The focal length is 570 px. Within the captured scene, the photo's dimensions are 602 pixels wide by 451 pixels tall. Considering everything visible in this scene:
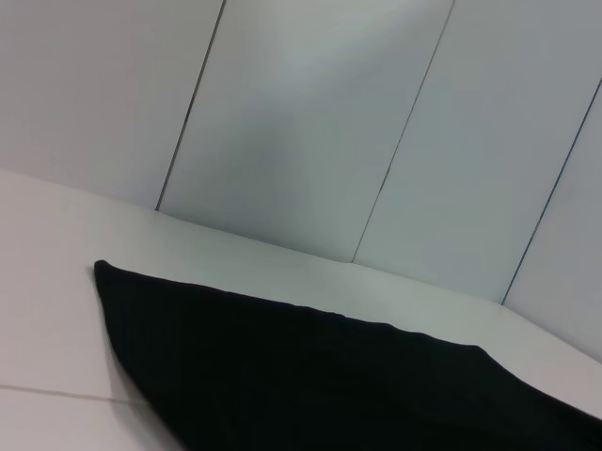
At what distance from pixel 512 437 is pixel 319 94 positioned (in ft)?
2.05

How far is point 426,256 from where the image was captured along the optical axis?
1138mm

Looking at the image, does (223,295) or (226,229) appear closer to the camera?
(223,295)

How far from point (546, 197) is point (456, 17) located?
1.400 feet

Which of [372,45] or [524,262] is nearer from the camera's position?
[372,45]

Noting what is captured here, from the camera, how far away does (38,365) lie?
0.38 m

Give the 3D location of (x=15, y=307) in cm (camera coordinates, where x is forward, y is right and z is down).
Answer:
(44.5, -21.5, 6.1)

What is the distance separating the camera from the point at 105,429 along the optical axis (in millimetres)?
338

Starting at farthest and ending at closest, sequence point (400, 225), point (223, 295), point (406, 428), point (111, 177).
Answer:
point (400, 225) > point (111, 177) > point (223, 295) > point (406, 428)

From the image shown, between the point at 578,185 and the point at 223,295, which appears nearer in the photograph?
the point at 223,295

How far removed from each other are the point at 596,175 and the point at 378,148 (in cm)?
43.4

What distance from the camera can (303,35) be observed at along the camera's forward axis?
3.059 feet

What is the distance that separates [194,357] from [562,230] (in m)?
0.93

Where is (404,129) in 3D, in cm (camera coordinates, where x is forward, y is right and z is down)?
(104.1, 19.9, -18.1)

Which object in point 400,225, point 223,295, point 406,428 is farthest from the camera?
point 400,225

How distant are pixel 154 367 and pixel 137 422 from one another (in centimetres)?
6.7

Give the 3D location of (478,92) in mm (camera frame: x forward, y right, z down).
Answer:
(1066, 338, -252)

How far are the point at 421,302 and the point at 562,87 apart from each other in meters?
0.52

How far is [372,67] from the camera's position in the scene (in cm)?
98.7

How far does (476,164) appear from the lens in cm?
111.2

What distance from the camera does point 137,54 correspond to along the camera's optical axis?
0.86 metres

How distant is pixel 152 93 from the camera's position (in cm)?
88.1

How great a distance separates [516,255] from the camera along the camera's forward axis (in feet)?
3.97
